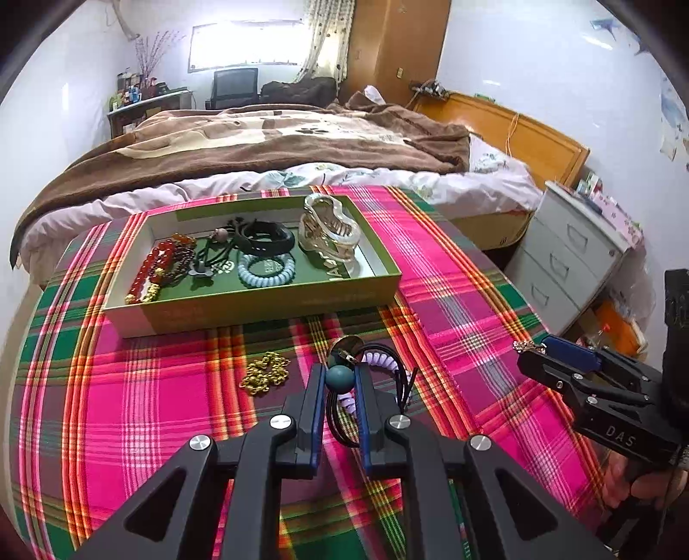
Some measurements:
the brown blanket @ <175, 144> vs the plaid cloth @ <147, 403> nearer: The plaid cloth.
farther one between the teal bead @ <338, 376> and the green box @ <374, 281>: The green box.
